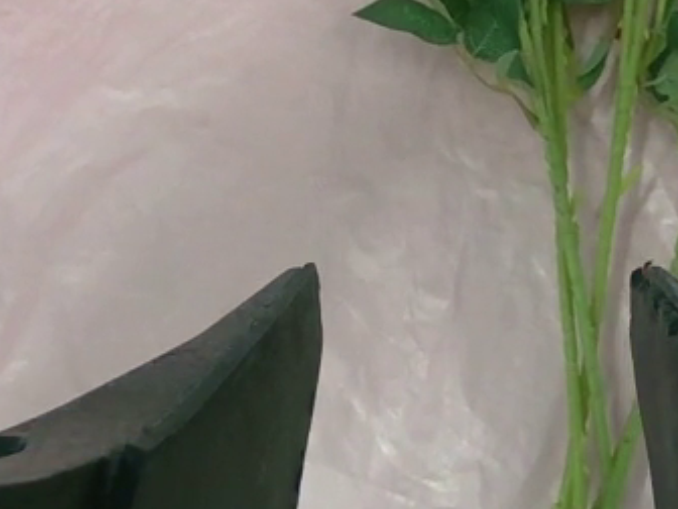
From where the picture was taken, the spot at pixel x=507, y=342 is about 31.9 centimeters away.
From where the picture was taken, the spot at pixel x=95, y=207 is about 37.6 centimeters away.
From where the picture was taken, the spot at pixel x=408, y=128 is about 35.8 centimeters away.
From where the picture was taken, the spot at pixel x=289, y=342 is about 12.7 centimeters away.
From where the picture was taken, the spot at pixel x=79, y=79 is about 40.2 centimeters away.
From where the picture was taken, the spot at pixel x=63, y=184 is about 38.4 centimeters away.
